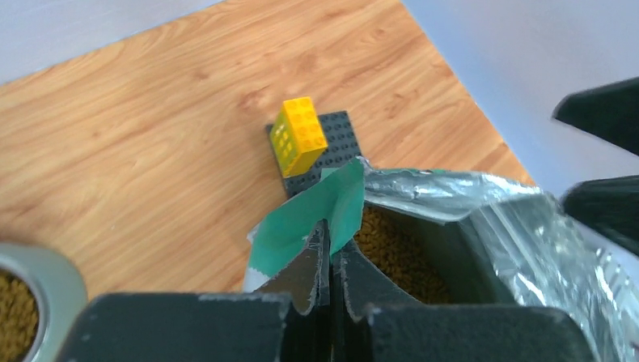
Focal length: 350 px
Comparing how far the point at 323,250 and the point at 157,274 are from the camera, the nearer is the point at 323,250.
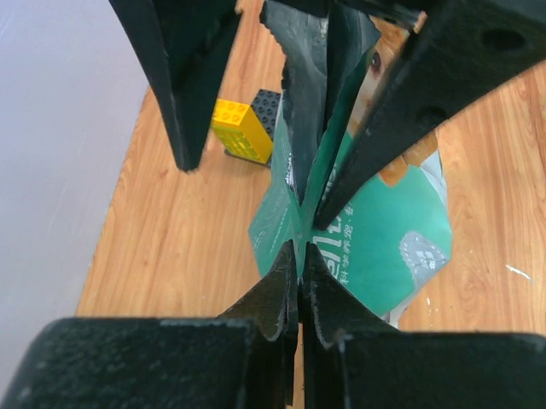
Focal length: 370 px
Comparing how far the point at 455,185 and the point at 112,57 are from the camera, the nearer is the point at 455,185.
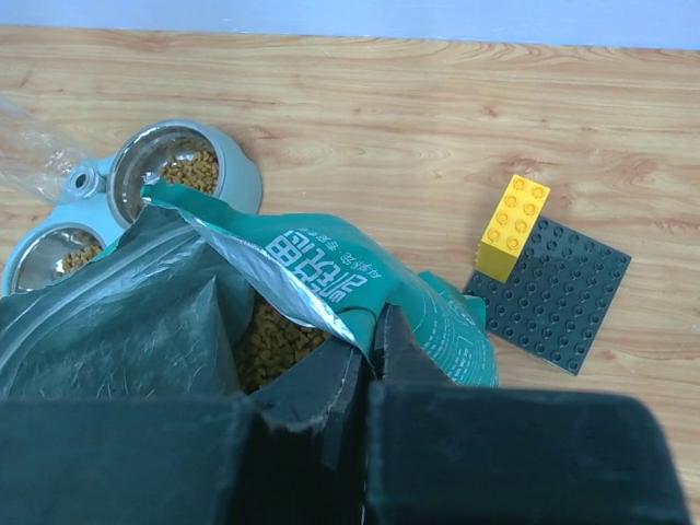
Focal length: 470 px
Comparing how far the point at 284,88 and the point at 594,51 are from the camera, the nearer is the point at 594,51.
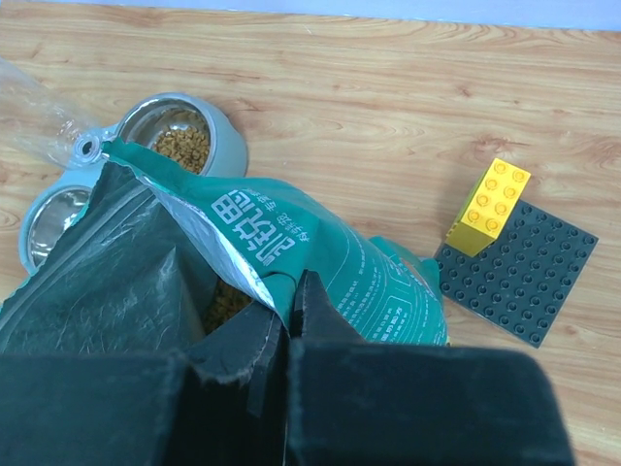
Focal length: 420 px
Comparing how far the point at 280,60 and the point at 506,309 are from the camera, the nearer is the point at 506,309.
